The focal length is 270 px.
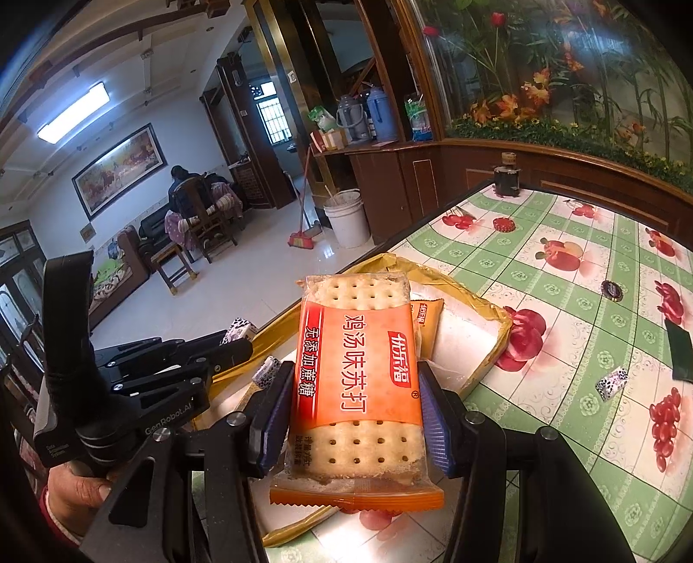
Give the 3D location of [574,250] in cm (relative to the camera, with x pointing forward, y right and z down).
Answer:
(29.4, 33.1, -7.1)

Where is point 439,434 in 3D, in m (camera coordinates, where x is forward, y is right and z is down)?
(0.074, 0.027, 0.043)

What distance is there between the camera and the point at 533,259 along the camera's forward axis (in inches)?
12.21

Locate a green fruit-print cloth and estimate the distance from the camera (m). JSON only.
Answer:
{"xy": [563, 303], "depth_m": 0.240}

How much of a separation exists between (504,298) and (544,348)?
0.083 metres

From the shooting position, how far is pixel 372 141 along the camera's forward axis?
1464 mm

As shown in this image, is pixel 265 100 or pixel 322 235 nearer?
pixel 322 235

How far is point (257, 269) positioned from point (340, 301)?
2.302 meters

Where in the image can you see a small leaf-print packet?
[611, 383]

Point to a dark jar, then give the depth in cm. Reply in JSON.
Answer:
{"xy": [507, 178], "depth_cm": 45.0}

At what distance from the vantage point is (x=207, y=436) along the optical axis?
0.062 m

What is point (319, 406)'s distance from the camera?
0.325ft

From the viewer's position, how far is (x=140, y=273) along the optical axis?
10.625ft

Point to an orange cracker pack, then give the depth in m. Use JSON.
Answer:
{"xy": [357, 368], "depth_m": 0.108}

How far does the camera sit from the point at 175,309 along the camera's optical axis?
219.2cm

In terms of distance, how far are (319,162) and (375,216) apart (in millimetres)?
713

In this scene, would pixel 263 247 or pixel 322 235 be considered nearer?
pixel 322 235

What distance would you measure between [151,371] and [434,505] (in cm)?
19.8

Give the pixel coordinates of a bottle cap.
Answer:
(612,289)

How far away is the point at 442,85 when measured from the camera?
39.04 inches

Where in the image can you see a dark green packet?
(680, 357)

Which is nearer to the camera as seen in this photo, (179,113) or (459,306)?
(459,306)

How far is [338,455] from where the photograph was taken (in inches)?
3.40
